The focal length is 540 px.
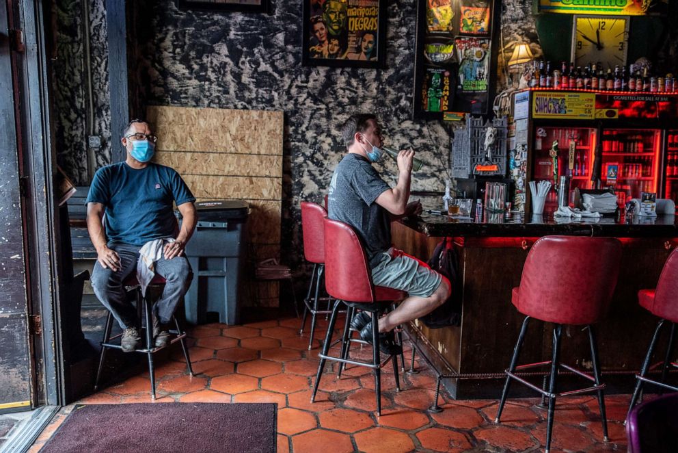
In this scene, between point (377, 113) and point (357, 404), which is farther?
point (377, 113)

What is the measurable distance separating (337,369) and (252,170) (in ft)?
8.23

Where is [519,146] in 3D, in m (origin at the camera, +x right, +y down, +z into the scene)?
(1.88, -0.84, 5.59)

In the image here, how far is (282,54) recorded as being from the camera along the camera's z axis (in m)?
5.45

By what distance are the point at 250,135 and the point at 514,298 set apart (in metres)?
3.40

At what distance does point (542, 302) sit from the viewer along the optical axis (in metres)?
2.61

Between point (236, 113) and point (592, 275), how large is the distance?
3876 millimetres

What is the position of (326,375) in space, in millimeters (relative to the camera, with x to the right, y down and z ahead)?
(-84, 983, 3543)

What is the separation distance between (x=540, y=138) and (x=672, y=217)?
219 centimetres

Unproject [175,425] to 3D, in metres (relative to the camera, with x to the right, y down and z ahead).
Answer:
(-0.84, 1.03, 2.78)

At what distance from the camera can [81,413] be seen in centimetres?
290

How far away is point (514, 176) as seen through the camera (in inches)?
222

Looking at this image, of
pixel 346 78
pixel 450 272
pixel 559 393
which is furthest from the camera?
pixel 346 78

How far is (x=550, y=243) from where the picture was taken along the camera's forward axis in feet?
8.34

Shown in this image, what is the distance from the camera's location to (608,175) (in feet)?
18.4

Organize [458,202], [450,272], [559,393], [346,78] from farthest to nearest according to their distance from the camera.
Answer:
[346,78] > [458,202] > [450,272] > [559,393]

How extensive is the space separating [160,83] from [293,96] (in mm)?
1322

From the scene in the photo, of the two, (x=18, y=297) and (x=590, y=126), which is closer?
(x=18, y=297)

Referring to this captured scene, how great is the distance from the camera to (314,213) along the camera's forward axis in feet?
13.3

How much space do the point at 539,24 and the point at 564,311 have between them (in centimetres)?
422

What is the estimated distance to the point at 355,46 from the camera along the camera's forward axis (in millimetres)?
5484

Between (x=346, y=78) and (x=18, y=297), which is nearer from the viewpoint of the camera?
(x=18, y=297)

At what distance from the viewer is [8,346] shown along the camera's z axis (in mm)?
2875
